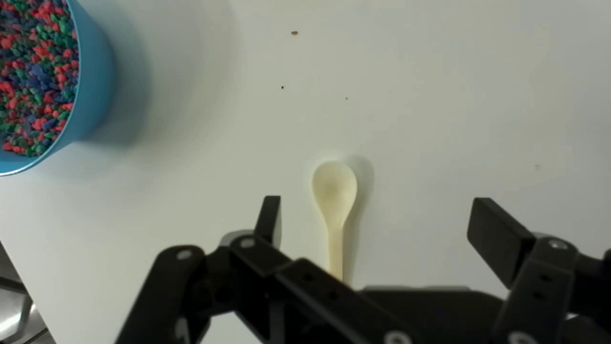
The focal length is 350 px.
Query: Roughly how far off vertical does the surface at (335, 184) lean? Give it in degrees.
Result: 87
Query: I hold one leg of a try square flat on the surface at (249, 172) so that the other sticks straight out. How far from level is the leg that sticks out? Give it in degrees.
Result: 90
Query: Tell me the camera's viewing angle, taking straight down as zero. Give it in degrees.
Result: 15
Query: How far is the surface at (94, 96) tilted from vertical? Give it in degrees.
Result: 24
